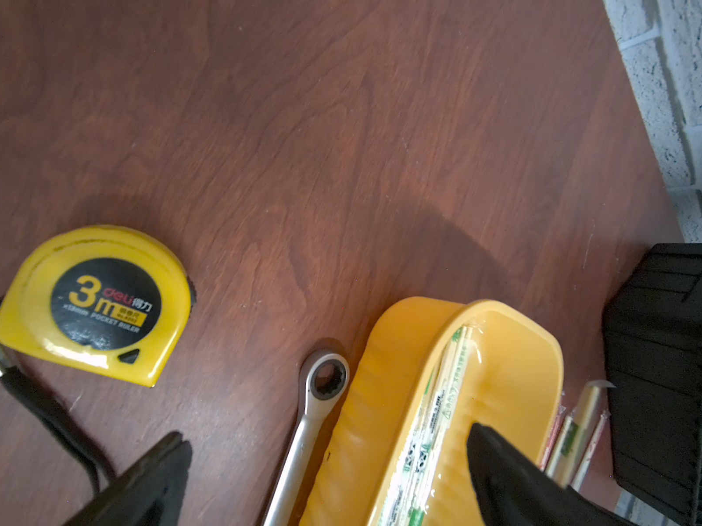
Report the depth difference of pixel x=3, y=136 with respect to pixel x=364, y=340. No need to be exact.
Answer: -106 mm
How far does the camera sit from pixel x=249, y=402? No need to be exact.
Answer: 170 mm
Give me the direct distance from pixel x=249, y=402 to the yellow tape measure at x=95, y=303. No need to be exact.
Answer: 97 mm
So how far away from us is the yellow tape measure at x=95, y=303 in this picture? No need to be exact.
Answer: 105 mm
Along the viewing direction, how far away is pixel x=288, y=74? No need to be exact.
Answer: 159 mm
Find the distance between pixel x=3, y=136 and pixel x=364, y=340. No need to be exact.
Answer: 201 mm
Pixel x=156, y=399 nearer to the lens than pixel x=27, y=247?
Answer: No
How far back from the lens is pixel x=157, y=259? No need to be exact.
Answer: 115 mm
